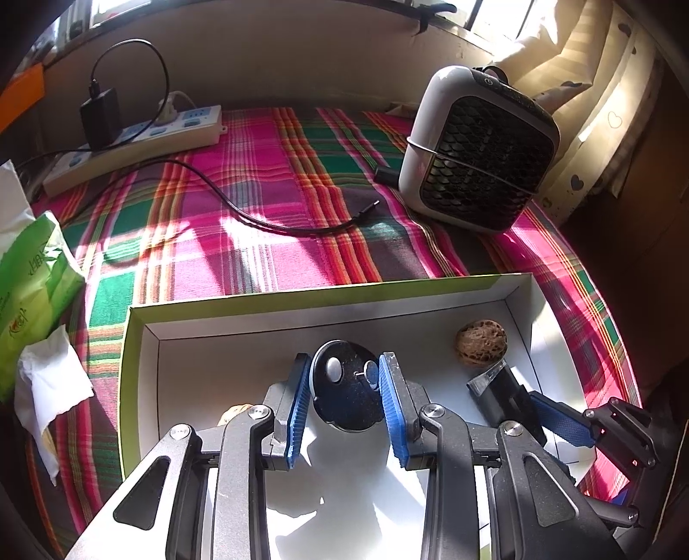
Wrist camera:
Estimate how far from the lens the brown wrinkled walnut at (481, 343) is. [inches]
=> Approximately 5.1 in.
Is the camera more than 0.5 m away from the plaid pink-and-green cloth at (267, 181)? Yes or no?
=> No.
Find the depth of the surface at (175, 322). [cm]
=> Approximately 10.8 cm.
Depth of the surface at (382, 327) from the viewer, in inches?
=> Approximately 5.8 in.
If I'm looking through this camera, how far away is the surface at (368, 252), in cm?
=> Approximately 17.8 cm.
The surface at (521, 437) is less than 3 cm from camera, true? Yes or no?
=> No.
